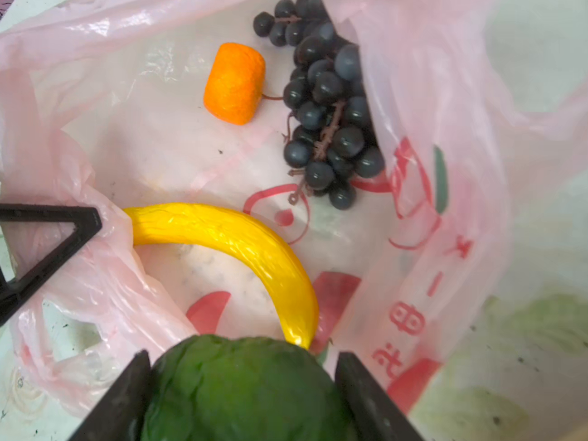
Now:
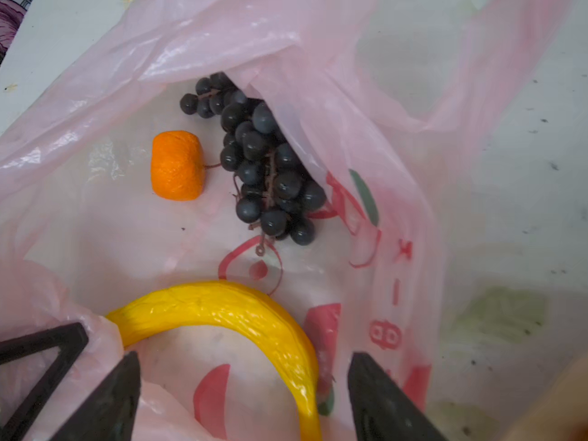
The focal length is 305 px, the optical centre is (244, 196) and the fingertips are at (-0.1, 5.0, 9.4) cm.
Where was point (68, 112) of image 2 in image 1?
out of view
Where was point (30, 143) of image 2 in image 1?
[103, 11]
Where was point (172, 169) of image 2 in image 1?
[232, 85]
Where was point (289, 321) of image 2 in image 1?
[303, 275]
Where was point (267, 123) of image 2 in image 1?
[351, 68]
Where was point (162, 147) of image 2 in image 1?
[228, 58]
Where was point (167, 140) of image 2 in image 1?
[235, 52]
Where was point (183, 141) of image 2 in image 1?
[250, 59]
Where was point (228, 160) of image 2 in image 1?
[293, 95]
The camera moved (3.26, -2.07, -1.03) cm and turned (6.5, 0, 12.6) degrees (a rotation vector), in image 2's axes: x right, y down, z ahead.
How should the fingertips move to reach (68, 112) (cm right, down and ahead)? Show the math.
In image 1: out of view, so can't triangulate
Depth by eye ≈ 15.9 cm
Right of the camera ≈ -9.2 cm
Down from the camera ≈ -4.1 cm
Offset = (right, down, depth) − fingertips = (-9.2, -4.1, 15.9) − (-0.1, 5.0, 9.4) = (-9.1, -9.1, 6.5) cm
Between the fingers? no
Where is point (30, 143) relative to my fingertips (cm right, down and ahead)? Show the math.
In image 1: (103, 11)
Lens distortion: small, but non-square pixels can throw off triangulation
Depth by eye ≈ 16.5 cm
Right of the camera ≈ -11.6 cm
Down from the camera ≈ -2.7 cm
Offset = (right, down, depth) − fingertips = (-11.6, -2.7, 16.5) − (-0.1, 5.0, 9.4) = (-11.5, -7.7, 7.1) cm
Between the fingers? no
